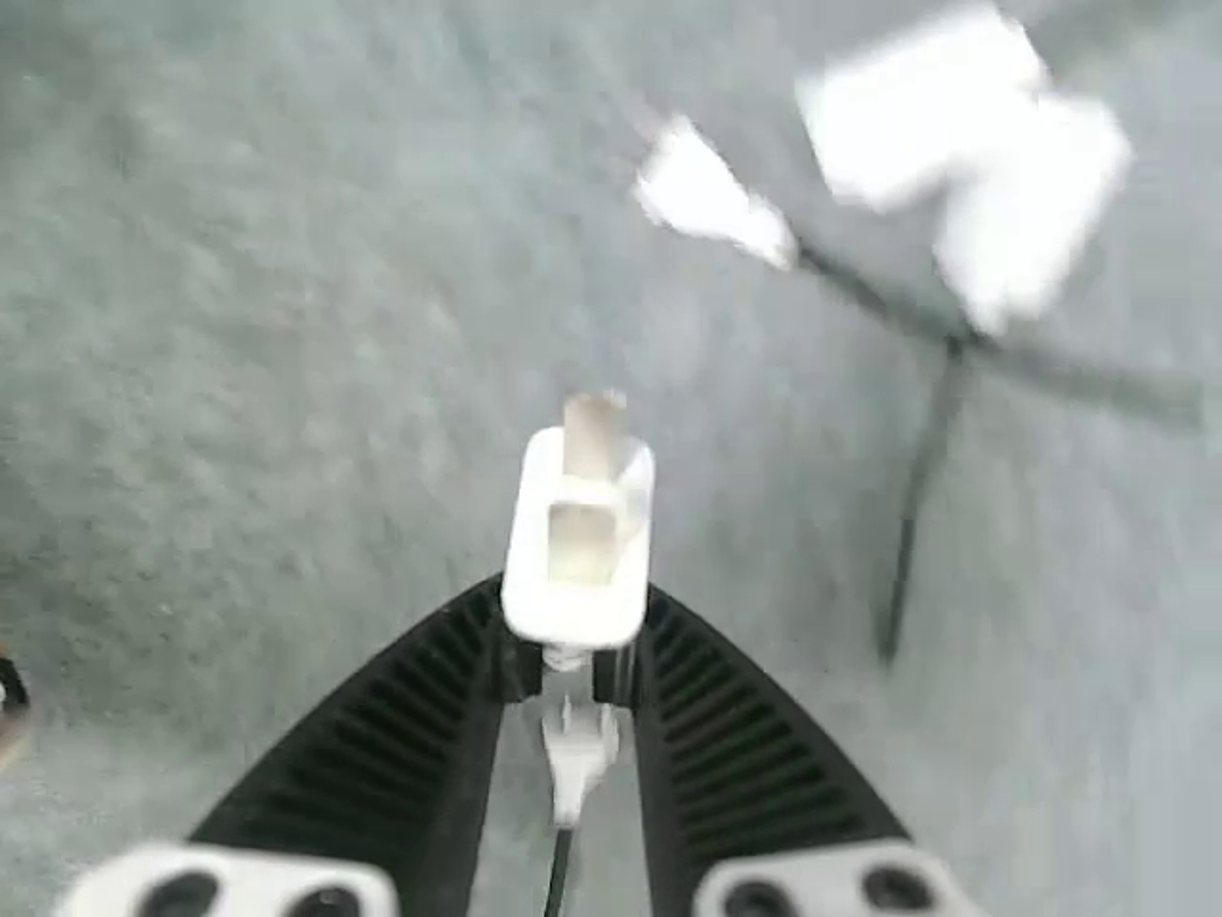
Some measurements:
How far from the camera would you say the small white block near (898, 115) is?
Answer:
0.236 m
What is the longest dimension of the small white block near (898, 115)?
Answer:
0.067 m
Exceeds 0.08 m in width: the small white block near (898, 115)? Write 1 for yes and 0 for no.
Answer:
0
